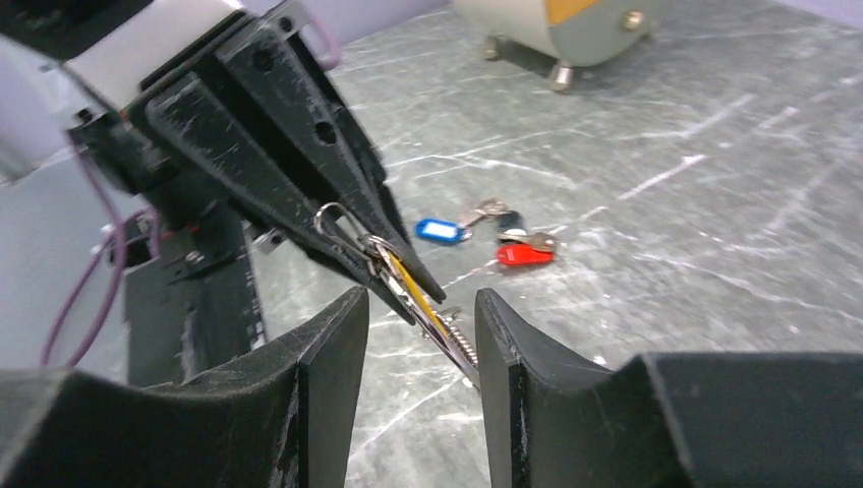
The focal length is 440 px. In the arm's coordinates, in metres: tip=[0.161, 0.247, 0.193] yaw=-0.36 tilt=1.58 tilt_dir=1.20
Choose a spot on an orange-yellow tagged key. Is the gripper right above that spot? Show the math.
Orange-yellow tagged key: pixel (415, 290)
Where the gripper would land: (442, 348)
Gap right in the picture ≈ -0.007 m
Gap up in the picture ≈ 0.016 m
Picture right, in the arm's axes = (cos(yaw), sin(yaw)) = (cos(-0.36), sin(-0.36)) = (0.936, -0.352)
Picture up, in the arm's axes = (-sin(yaw), cos(yaw)) = (0.352, 0.936)
Move = gap right × picture right + gap up × picture up = -0.007 × (0.936, -0.352) + 0.016 × (0.352, 0.936) = (-0.001, 0.017) m
New position = tip + move = (0.161, 0.247) + (-0.001, 0.017) = (0.160, 0.264) m
Length of the move = √((-0.001)² + 0.017²) = 0.017 m
Lined up (within 0.02 m)? 0.017 < 0.02, so yes
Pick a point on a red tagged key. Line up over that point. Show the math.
Red tagged key: pixel (525, 255)
Where the gripper would land: (442, 348)
Gap right in the picture ≈ 0.046 m
Gap up in the picture ≈ 0.150 m
Picture right, in the arm's axes = (cos(yaw), sin(yaw)) = (cos(-0.36), sin(-0.36)) = (0.936, -0.352)
Picture up, in the arm's axes = (-sin(yaw), cos(yaw)) = (0.352, 0.936)
Move = gap right × picture right + gap up × picture up = 0.046 × (0.936, -0.352) + 0.150 × (0.352, 0.936) = (0.096, 0.124) m
New position = tip + move = (0.161, 0.247) + (0.096, 0.124) = (0.257, 0.371) m
Length of the move = √(0.096² + 0.124²) = 0.157 m
Lined up before the move (within 0.02 m)? 0.157 ≥ 0.02, so no
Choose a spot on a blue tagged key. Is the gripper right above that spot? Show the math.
Blue tagged key: pixel (440, 231)
Where the gripper would land: (442, 348)
Gap right in the picture ≈ -0.027 m
Gap up in the picture ≈ 0.190 m
Picture right, in the arm's axes = (cos(yaw), sin(yaw)) = (cos(-0.36), sin(-0.36)) = (0.936, -0.352)
Picture up, in the arm's axes = (-sin(yaw), cos(yaw)) = (0.352, 0.936)
Move = gap right × picture right + gap up × picture up = -0.027 × (0.936, -0.352) + 0.190 × (0.352, 0.936) = (0.042, 0.187) m
New position = tip + move = (0.161, 0.247) + (0.042, 0.187) = (0.203, 0.434) m
Length of the move = √(0.042² + 0.187²) = 0.192 m
Lined up (within 0.02 m)? 0.192 ≥ 0.02, so no
